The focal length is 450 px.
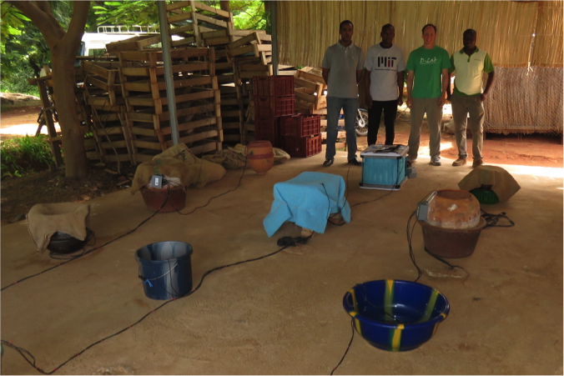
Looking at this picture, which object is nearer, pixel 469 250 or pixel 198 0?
pixel 469 250

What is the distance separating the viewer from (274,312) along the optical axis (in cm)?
321

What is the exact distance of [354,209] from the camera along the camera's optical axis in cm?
535

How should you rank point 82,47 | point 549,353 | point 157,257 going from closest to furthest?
1. point 549,353
2. point 157,257
3. point 82,47

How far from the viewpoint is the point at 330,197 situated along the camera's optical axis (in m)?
4.57

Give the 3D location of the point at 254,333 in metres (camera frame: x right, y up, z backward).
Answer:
(-0.18, -0.95, -2.96)

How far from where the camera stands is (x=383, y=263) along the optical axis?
13.0 feet

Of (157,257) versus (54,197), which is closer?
(157,257)

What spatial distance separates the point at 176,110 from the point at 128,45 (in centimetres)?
190

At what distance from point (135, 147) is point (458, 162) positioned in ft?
17.3

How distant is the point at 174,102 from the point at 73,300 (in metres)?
4.11

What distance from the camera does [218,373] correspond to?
260cm

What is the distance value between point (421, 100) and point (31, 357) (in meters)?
6.04

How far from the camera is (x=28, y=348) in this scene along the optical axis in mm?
2885

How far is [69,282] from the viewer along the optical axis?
3.76 metres

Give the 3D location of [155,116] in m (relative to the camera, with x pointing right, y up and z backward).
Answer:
(-1.97, 1.12, -7.09)

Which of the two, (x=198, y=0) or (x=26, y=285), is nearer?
(x=26, y=285)

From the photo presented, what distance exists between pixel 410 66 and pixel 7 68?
53.0 feet

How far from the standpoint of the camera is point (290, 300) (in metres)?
3.37

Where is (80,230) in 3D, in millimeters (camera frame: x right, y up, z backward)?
(-1842, -389, -4156)

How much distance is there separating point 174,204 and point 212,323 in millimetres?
2507

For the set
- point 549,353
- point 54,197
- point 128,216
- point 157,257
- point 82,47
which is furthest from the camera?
point 82,47

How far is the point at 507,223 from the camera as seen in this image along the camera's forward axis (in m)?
4.78
